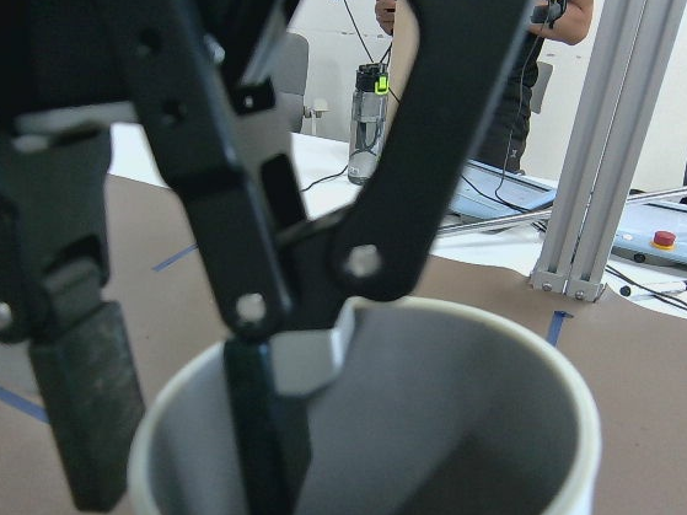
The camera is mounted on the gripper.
What's the z-distance of pixel <621, 122> from the camera?
Answer:
51 cm
depth from camera for pixel <81, 95>
Answer:
9 cm
Give the depth of pixel <610, 100> relative to the camera.
Answer:
50 cm
Which object has the greater depth, pixel <90, 100> or pixel <655, 239>?
Answer:
pixel <655, 239>
how far between pixel <90, 100> and pixel <621, 122>
Answer:
51 cm
In this picture, how far from the camera is pixel <166, 51>?
Answer:
8 cm
Between pixel <655, 239> and pixel <166, 51>, what's the distance?
Answer:
97 cm
